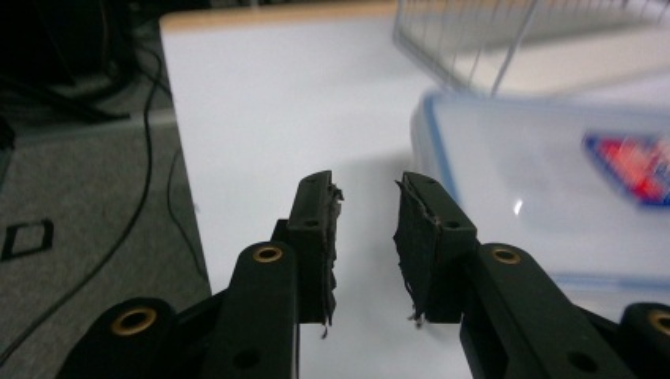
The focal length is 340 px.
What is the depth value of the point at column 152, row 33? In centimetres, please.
Somewhere near 134.3 centimetres.
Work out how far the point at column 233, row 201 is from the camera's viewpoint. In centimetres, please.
Its depth is about 21.2 centimetres.
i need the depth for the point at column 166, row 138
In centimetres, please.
108.7 centimetres from the camera.
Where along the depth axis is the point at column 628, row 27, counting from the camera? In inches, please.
The camera is 17.3 inches from the point at column 628, row 27.
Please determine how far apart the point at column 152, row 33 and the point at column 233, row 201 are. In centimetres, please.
Estimated: 144.9 centimetres.
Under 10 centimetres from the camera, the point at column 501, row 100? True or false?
false
